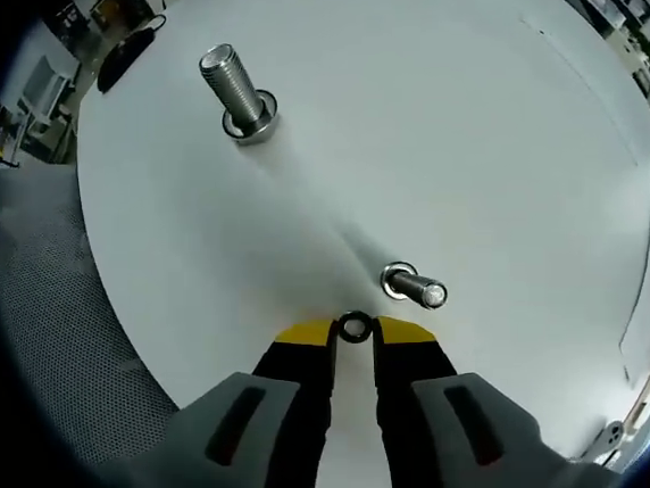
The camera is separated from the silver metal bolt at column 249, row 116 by twelve centimetres.
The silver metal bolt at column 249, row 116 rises seven centimetres from the table.
